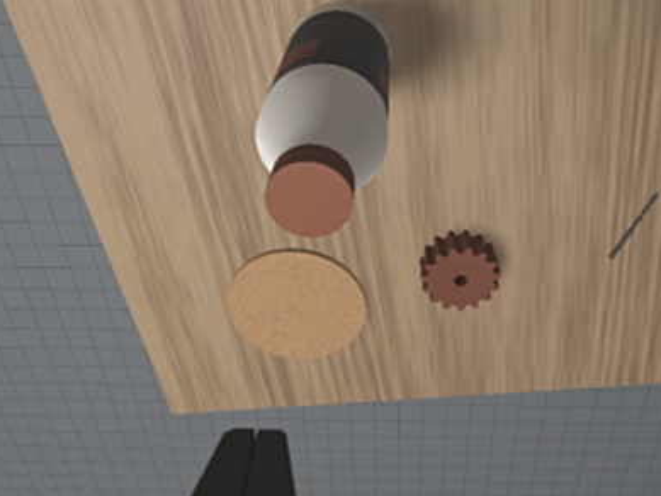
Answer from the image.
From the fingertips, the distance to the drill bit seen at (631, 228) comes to 13.0 inches.
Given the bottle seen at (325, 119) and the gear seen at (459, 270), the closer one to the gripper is the bottle.
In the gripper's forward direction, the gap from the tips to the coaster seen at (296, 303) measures 10.3 inches.
